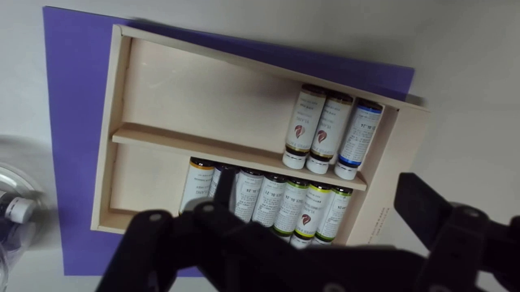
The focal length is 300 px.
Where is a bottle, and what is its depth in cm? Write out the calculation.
Position in the image: (306, 114)
Endpoints: (289, 167), (315, 85)
Span in the image = √((315 − 289)² + (167 − 85)²) = 86 px
True span ≈ 7.9 cm
Distance from the camera = focal length × true span / span in the image = 300 × 7.9 / 86 = 27.6 cm
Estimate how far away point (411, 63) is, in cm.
29.2
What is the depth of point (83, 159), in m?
0.27
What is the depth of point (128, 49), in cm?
23.9
